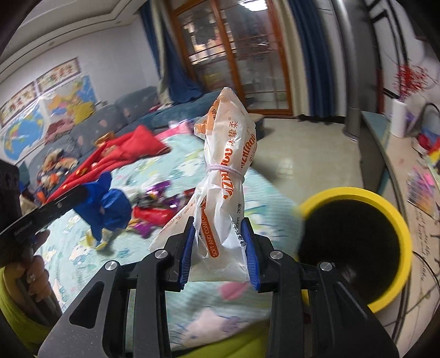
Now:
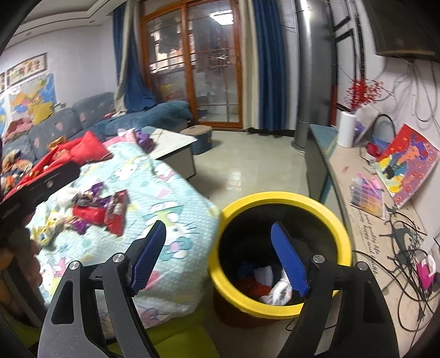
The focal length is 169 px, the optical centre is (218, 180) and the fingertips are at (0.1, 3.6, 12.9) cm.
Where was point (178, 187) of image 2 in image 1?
[257, 184]
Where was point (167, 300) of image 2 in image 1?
[250, 307]
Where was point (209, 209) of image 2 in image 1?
[294, 208]
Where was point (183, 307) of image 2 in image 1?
[262, 312]
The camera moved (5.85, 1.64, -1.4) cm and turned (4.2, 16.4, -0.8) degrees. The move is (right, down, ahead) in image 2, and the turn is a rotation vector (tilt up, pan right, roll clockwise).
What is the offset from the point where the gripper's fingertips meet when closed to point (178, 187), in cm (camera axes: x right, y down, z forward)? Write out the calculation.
In image 1: (257, 184)
Lens distortion: small
Corrected for the turn = (257, 184) rotated by (-4.2, -16.4, 0.8) degrees = (208, 196)
Disparity in x = 208 − 178 = 30 px
Pixels from centre = 208 − 218 = -10 px
Depth = (focal length × move right − pixels from centre × move ahead) ÷ disparity = (169 × 5.85 − (-10) × (-1.4)) ÷ 30 = (988.65 − 14) ÷ 30 = 974.65 ÷ 30 = 32.5 cm
Right of the camera = (x − centre x) × depth ÷ focal length = (178 − 218) × 32.5 ÷ 169 = -7.7 cm
Down from the camera = (y − centre y) × depth ÷ focal length = (187 − 180) × 32.5 ÷ 169 = 1.3 cm
Offset = (right, down, depth) − fingertips = (-7.7, 1.3, 32.5) − (0.1, 3.6, 12.9) = (-7.8, -2.3, 19.6) cm
Between the fingers? no
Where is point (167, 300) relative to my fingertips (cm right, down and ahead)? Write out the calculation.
In image 1: (250, 307)
Lens distortion: too large to triangulate
Depth by eye ≈ 17.5 cm
Right of the camera ≈ -6.8 cm
Down from the camera ≈ 15.8 cm
Offset = (right, down, depth) − fingertips = (-6.8, 15.8, 17.5) − (0.1, 3.6, 12.9) = (-6.9, 12.2, 4.6) cm
Between the fingers? no
